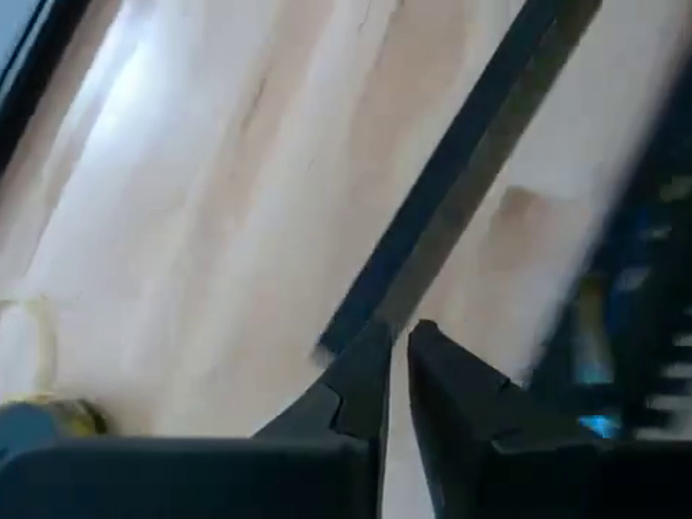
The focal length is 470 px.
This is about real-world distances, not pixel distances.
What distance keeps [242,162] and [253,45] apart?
8.2 centimetres

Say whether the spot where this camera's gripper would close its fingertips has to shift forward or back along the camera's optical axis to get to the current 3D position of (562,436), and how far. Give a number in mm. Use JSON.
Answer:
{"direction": "back", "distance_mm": 52}

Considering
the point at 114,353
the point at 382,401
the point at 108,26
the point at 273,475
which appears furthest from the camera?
the point at 108,26

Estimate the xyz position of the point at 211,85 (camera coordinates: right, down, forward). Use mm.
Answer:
(-87, -112, 303)

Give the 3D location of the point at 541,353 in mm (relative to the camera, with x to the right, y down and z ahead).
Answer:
(92, 44, 217)

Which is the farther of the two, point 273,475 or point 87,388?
point 87,388

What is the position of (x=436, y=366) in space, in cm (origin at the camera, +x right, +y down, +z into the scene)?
(1.6, 1.9, 8.1)

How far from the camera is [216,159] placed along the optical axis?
28.8cm

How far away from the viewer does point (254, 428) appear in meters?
0.24

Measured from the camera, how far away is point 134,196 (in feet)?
0.97

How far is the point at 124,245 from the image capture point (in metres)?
0.29

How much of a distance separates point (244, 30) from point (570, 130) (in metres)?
0.21

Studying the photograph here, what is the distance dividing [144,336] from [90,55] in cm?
21.3

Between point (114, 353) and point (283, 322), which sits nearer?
point (283, 322)

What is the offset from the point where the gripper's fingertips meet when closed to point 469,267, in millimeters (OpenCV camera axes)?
(51, -16, 126)

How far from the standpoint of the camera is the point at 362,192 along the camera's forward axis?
25.9cm

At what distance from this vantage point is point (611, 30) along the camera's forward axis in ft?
0.81

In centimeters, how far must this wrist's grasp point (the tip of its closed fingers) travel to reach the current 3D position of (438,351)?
2.3

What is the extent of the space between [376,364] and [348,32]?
25.9 cm

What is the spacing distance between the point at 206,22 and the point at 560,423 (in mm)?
337

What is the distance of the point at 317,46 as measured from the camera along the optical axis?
290mm

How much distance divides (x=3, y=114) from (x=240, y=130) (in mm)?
174

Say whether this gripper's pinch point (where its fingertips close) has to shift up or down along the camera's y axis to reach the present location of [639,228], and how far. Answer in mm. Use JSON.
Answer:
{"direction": "up", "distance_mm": 35}

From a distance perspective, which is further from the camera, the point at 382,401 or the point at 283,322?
the point at 283,322

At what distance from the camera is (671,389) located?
0.20 meters

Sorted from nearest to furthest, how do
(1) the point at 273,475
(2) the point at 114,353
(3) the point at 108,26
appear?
(1) the point at 273,475
(2) the point at 114,353
(3) the point at 108,26

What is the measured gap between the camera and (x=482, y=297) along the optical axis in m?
0.23
